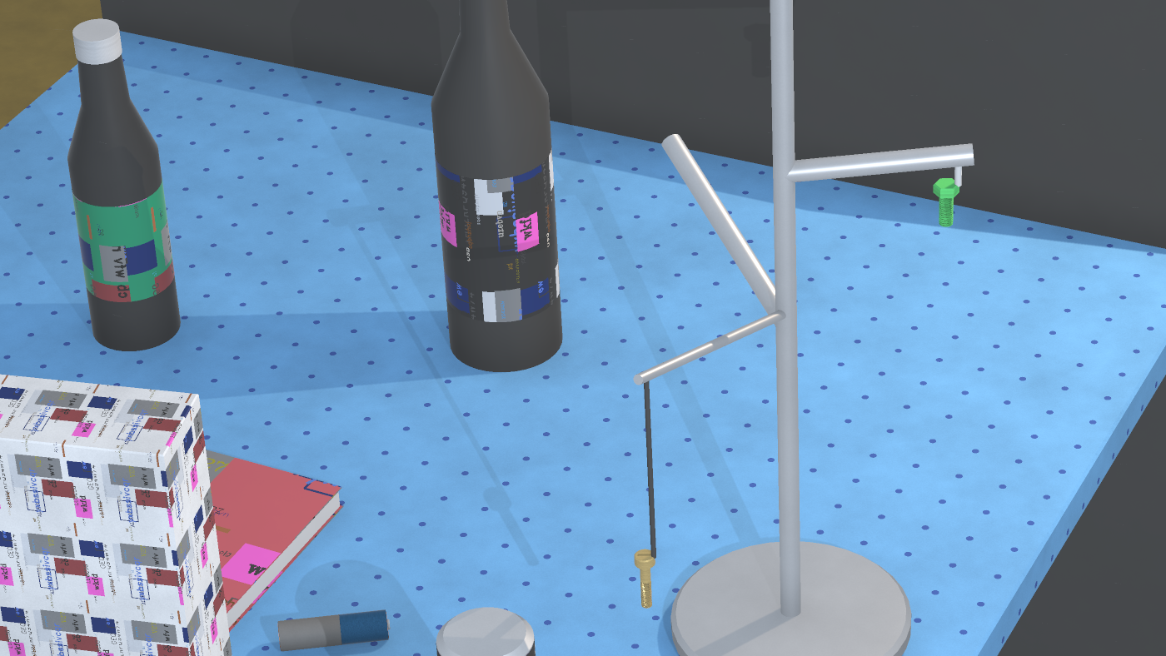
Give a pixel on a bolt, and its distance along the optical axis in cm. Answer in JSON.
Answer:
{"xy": [645, 565], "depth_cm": 192.9}

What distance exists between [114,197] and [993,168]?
611mm

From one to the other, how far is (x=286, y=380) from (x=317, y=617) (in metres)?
0.280

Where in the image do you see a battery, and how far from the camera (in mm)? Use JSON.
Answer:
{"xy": [333, 630], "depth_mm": 2118}

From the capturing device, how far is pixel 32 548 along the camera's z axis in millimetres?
1870

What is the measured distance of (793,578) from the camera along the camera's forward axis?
2.094 metres

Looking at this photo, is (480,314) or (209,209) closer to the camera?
(480,314)

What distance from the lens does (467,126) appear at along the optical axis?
226.1 centimetres

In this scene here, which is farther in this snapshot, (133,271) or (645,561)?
(133,271)

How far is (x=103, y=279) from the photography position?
2.374 meters

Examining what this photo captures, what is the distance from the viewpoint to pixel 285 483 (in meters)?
2.243

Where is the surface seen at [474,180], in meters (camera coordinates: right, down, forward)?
(-0.070, -0.095, 2.281)

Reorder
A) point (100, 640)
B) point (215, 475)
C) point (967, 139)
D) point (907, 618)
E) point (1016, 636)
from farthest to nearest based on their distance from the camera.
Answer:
point (1016, 636)
point (967, 139)
point (215, 475)
point (907, 618)
point (100, 640)

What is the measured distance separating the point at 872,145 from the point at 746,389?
0.876 feet

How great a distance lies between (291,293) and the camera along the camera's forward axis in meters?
2.454

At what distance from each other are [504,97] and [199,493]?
47.2 cm

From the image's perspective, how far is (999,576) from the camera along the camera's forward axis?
2.156 metres

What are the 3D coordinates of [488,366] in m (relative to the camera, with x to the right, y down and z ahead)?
(-0.063, 0.026, 2.361)

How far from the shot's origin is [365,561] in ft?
7.208
